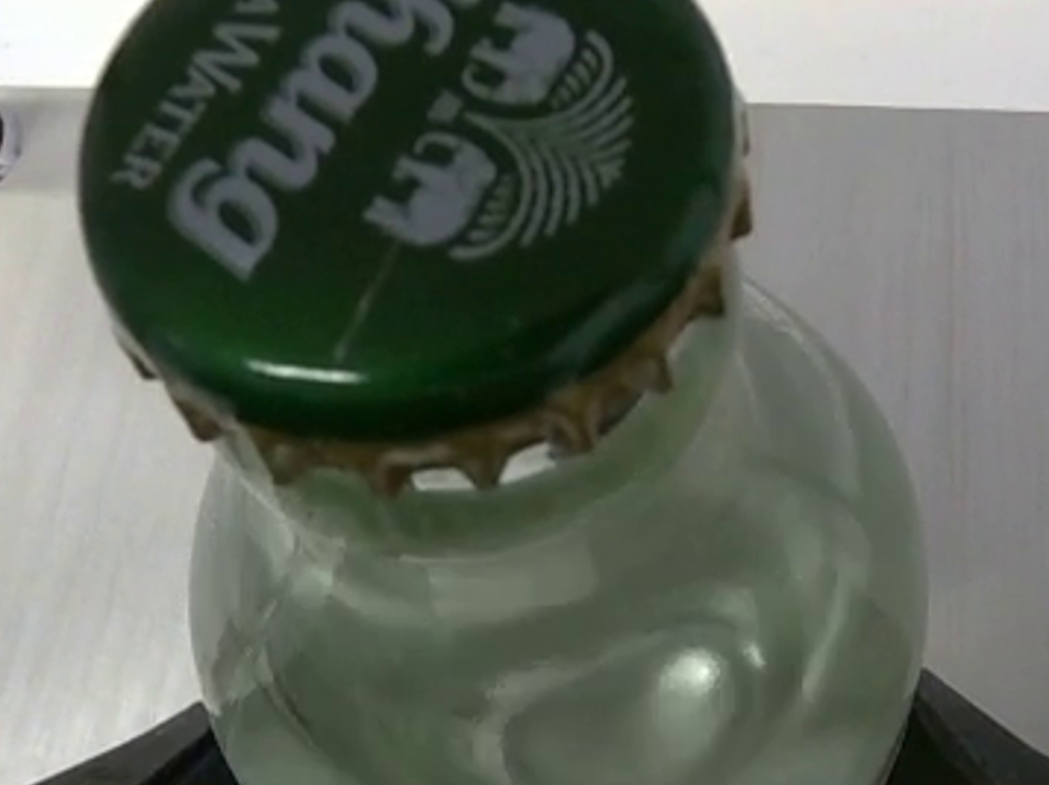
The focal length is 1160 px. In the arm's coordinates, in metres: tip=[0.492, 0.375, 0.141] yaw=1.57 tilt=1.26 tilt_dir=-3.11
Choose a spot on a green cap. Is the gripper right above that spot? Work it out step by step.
Green cap: at (409, 157)
Where the gripper would land: (596, 660)
Gap right in the image ~ 0.004 m
Gap up in the image ~ 0.002 m
Image right, in the arm's axes = (cos(yaw), sin(yaw)) = (cos(1.57), sin(1.57)) = (0.001, 1.000)
Image up, in the arm's axes = (-sin(yaw), cos(yaw)) = (-1.000, 0.001)
Move = gap right * image right + gap up * image up = 0.004 * (0.001, 1.000) + 0.002 * (-1.000, 0.001) = (-0.002, 0.004) m
New position = tip + move = (0.492, 0.375) + (-0.002, 0.004) = (0.490, 0.379) m
Distance to move = sqrt((-0.002)**2 + 0.004**2) = 0.004 m
Lined up (within 0.02 m)? 0.004 < 0.02, so yes
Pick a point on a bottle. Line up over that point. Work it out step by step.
Bottle: at (559, 589)
Where the gripper would land: (596, 660)
Gap right in the image ~ 0.008 m, ignoring height (the point only appears left of the landing spot because of the viewpoint)
Gap up in the image ~ -0.013 m, ignoring height (the point only appears above the landing spot because of the viewpoint)
Image right, in the arm's axes = (cos(yaw), sin(yaw)) = (cos(1.57), sin(1.57)) = (0.001, 1.000)
Image up, in the arm's axes = (-sin(yaw), cos(yaw)) = (-1.000, 0.001)
Move = gap right * image right + gap up * image up = 0.008 * (0.001, 1.000) + (-0.013) * (-1.000, 0.001) = (0.013, 0.008) m
New position = tip + move = (0.492, 0.375) + (0.013, 0.008) = (0.505, 0.383) m
Distance to move = sqrt(0.013**2 + 0.008**2) = 0.015 m
Lined up to begin with (within 0.02 m)? 0.015 < 0.02, so yes
